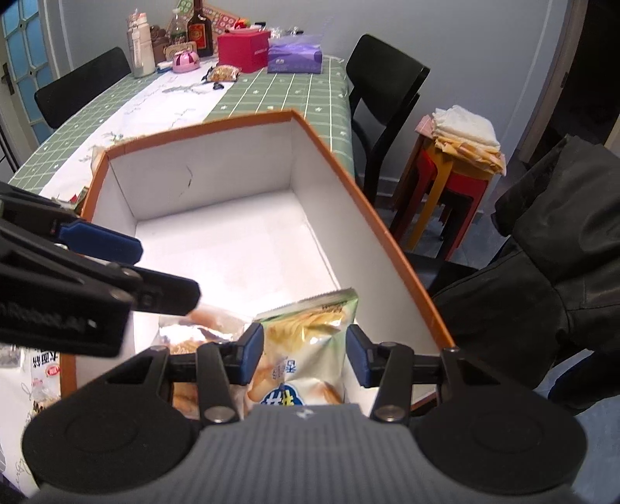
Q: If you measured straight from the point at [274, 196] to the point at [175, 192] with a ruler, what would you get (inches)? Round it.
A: 5 in
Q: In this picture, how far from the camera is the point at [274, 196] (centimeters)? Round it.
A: 36 cm
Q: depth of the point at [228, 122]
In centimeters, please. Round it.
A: 27 cm
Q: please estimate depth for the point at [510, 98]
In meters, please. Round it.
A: 0.85 m
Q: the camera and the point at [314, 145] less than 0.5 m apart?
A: Yes
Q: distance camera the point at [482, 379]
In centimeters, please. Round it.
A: 7 cm
